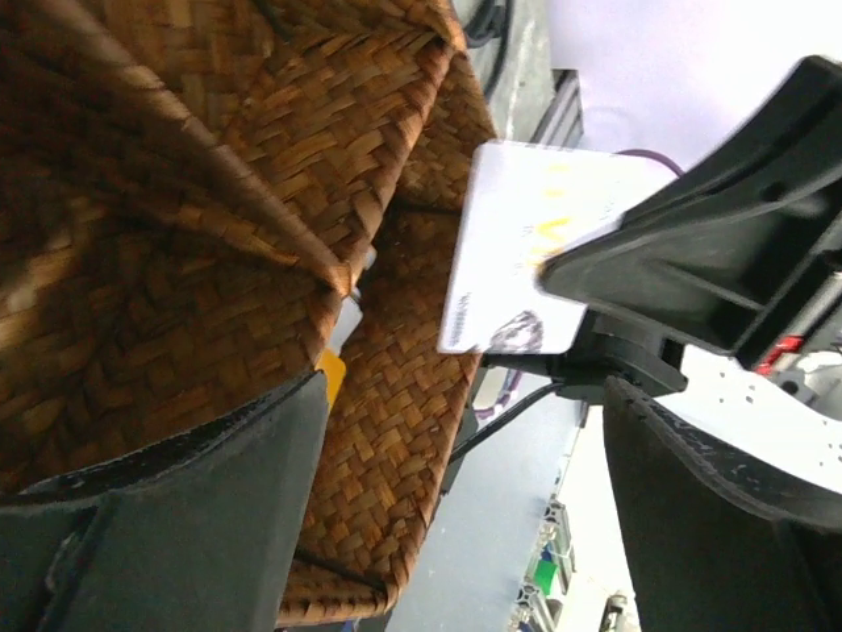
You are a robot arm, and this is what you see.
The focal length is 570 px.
[request] Suppose a half-photo thumbnail must exclude the part of the woven basket at (183, 144). Which half, right or left, should it show?
[reply] Right.
[request] Which image direction, left or right, takes a centred tool toward the woven basket at (183, 144)?
[reply] Left.
